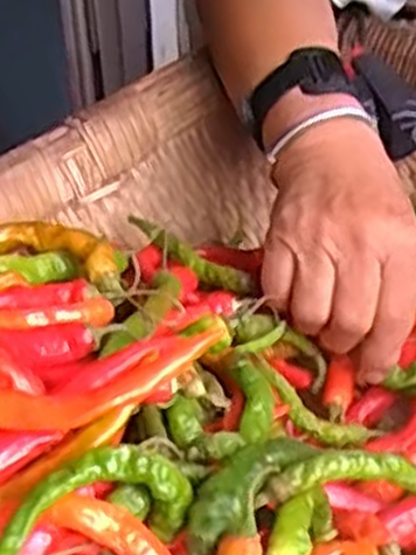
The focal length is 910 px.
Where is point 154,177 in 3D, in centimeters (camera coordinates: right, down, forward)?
(-3.3, -6.1, 56.8)

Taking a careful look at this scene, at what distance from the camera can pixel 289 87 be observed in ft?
1.672

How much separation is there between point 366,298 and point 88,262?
13.9 cm

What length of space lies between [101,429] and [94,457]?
27 millimetres

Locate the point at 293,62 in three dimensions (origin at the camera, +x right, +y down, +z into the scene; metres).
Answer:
(0.047, -0.118, 0.520)

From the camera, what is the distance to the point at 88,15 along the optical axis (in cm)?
103.7

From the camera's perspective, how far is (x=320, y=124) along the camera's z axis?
494mm

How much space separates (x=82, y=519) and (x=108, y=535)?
0.010 m

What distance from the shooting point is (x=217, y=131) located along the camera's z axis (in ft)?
1.979

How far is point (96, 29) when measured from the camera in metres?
1.046

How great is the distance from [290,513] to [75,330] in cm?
10.8

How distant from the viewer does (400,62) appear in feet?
2.053

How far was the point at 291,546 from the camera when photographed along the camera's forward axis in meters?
0.296

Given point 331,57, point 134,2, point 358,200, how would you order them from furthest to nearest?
point 134,2 → point 331,57 → point 358,200

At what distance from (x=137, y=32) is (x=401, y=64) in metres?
0.467

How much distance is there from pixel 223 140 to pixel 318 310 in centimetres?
19.7

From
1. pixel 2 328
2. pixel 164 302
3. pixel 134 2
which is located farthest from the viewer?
pixel 134 2

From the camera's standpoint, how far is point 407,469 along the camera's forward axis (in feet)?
1.083

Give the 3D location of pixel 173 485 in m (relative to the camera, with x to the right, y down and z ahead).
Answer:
(-0.012, 0.070, 0.304)

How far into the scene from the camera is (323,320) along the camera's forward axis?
0.449 m

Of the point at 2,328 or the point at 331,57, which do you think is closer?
the point at 2,328

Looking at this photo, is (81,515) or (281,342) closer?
(81,515)

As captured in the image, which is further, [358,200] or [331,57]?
[331,57]
